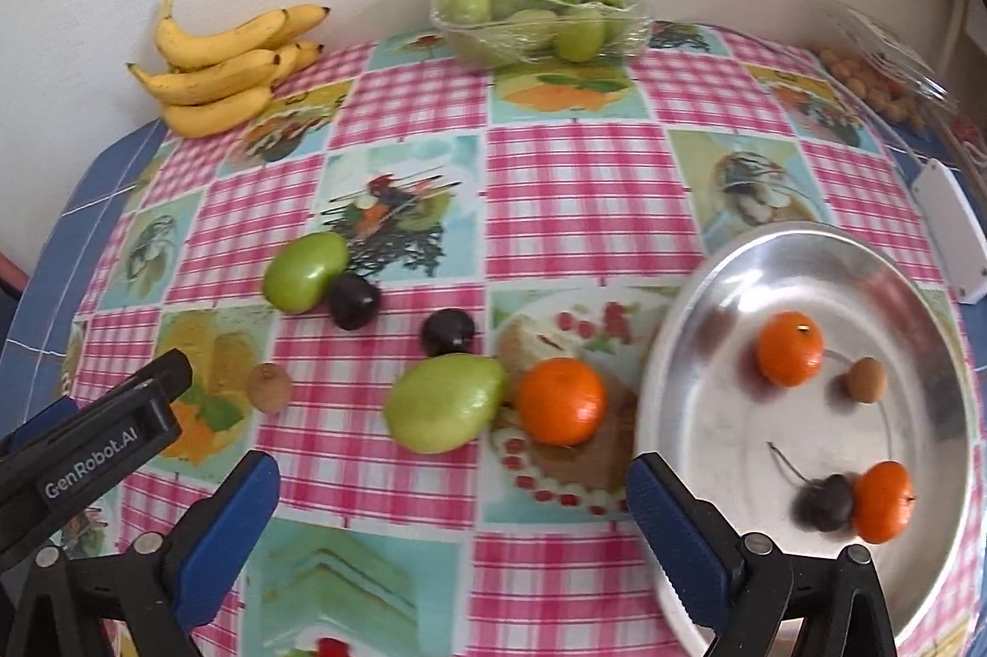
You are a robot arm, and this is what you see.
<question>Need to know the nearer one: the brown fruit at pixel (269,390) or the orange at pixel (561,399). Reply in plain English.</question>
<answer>Between the orange at pixel (561,399) and the brown fruit at pixel (269,390), the nearer to the camera turns out to be the orange.</answer>
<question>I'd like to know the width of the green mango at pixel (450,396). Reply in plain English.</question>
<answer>Edge to edge, the green mango at pixel (450,396) spans 53 millimeters.</answer>
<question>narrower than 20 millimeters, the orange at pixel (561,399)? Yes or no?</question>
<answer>no</answer>
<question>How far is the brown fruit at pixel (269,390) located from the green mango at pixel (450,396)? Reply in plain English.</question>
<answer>The distance from the brown fruit at pixel (269,390) to the green mango at pixel (450,396) is 98 millimeters.</answer>
